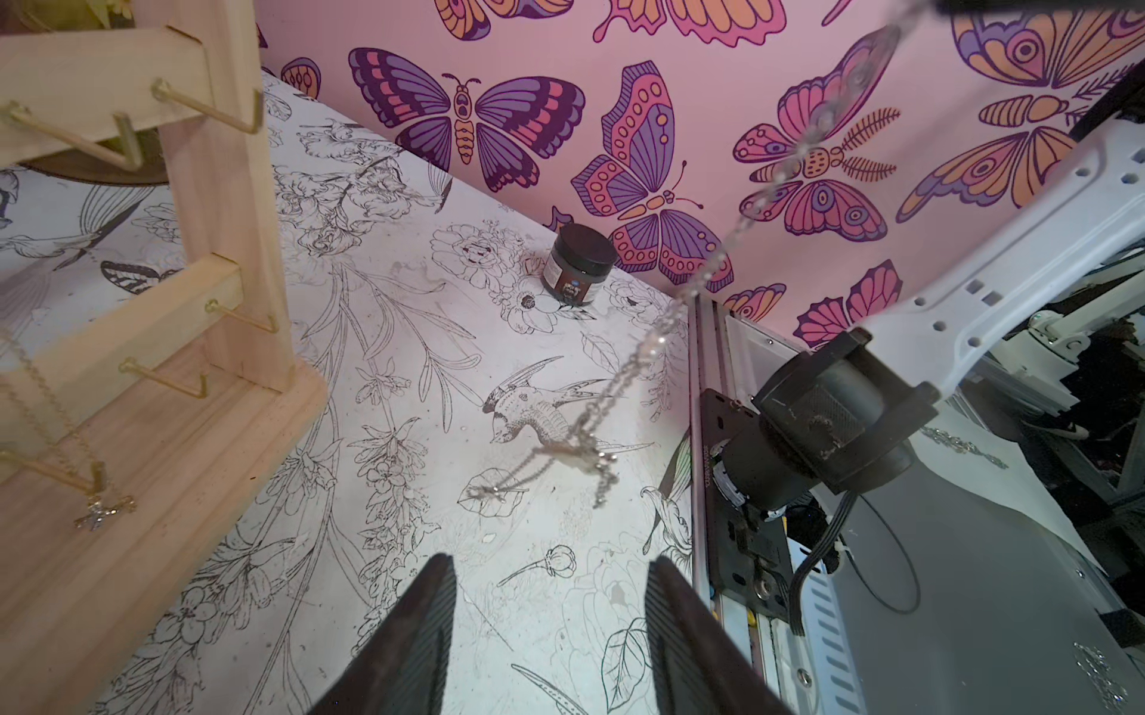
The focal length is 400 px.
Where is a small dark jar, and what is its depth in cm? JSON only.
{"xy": [582, 257], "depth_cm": 41.8}
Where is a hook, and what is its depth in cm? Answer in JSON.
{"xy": [89, 147], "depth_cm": 11.6}
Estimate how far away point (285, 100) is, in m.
0.515
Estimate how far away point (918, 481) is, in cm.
48.2
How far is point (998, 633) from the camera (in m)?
0.365
